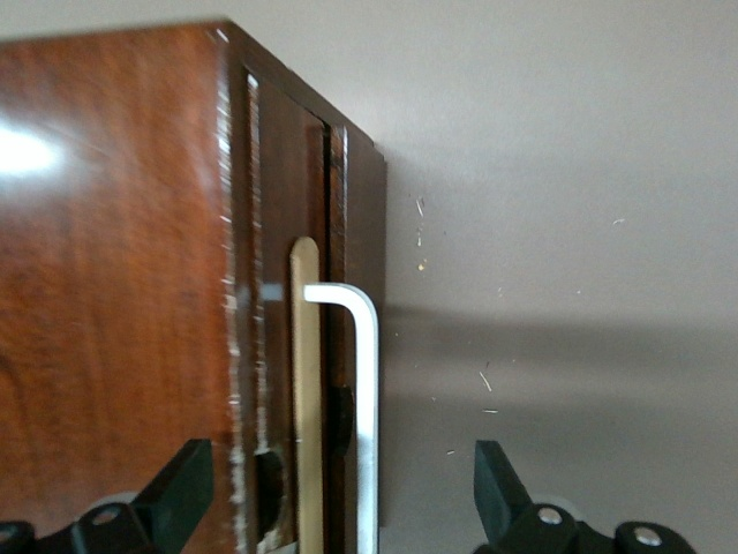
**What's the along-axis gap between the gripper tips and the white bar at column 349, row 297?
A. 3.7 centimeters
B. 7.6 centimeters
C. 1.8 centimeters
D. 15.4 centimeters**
A.

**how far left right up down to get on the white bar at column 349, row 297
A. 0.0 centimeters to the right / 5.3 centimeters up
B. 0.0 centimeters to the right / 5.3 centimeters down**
A.

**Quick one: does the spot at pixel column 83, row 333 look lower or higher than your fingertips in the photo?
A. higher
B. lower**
A.

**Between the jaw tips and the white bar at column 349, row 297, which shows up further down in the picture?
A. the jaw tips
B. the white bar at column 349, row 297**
A.

